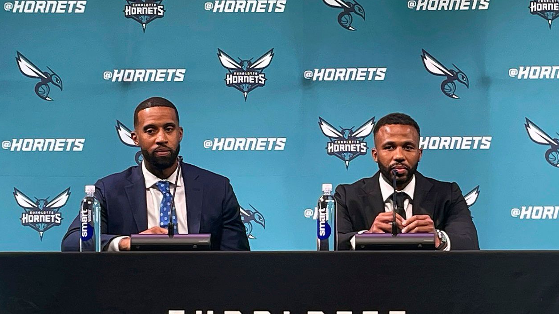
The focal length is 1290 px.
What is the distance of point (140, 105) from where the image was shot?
6056mm

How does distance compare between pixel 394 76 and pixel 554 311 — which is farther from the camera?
pixel 394 76

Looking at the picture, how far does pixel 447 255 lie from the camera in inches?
141

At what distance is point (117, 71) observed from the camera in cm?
839

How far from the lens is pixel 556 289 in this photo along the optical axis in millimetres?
3553

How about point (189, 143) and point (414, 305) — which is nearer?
point (414, 305)

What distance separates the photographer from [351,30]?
330 inches

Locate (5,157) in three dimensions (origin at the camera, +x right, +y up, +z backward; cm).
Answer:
(-176, 0, -832)

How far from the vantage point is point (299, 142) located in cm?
830

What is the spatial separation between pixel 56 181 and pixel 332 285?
5.02 m

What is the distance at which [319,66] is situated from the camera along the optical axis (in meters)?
8.33

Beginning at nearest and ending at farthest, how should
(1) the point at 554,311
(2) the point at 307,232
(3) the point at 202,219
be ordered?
(1) the point at 554,311
(3) the point at 202,219
(2) the point at 307,232

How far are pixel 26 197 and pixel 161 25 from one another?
142 centimetres

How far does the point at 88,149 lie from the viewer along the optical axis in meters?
8.34

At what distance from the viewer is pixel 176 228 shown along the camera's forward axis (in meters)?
5.70

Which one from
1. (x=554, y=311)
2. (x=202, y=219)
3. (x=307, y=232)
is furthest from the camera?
(x=307, y=232)

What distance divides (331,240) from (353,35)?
150 inches

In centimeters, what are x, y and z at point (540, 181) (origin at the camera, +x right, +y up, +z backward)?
(165, -16, -815)

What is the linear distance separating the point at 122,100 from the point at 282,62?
1.07 m

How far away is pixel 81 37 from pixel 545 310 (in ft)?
17.9

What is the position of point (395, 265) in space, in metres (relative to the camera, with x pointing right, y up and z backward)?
(0.32, -0.30, -3.58)

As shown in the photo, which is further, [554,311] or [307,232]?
[307,232]

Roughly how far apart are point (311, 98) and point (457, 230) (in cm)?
289
